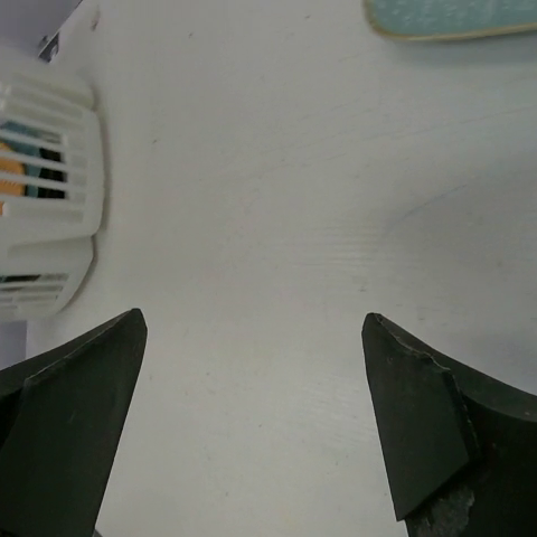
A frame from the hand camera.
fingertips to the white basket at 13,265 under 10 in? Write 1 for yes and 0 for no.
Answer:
0
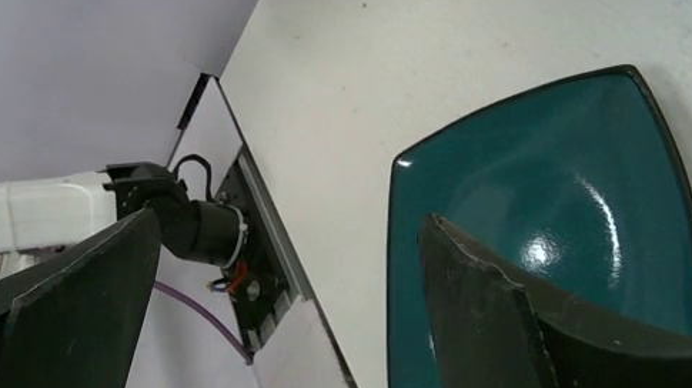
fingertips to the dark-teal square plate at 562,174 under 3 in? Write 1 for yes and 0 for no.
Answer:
0
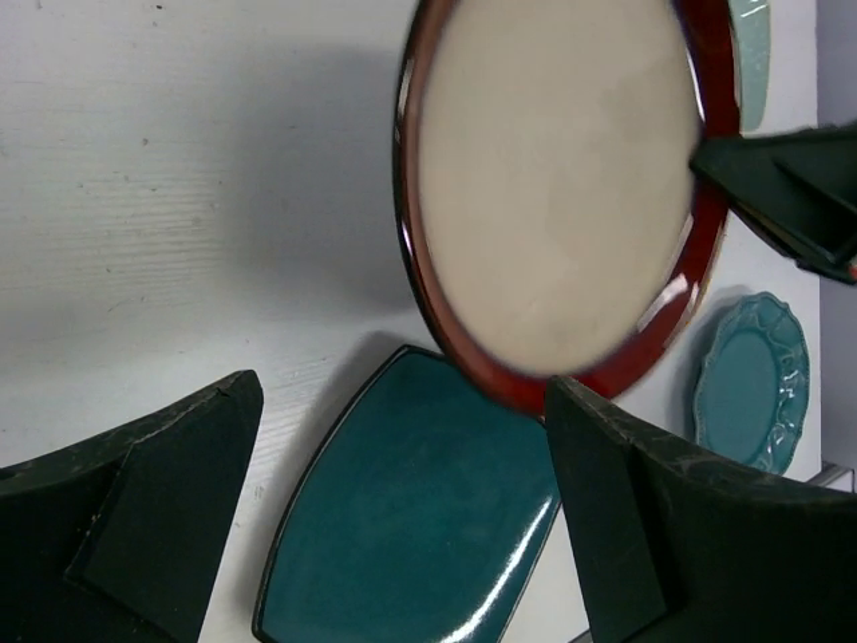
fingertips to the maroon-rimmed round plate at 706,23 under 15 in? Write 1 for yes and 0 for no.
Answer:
1
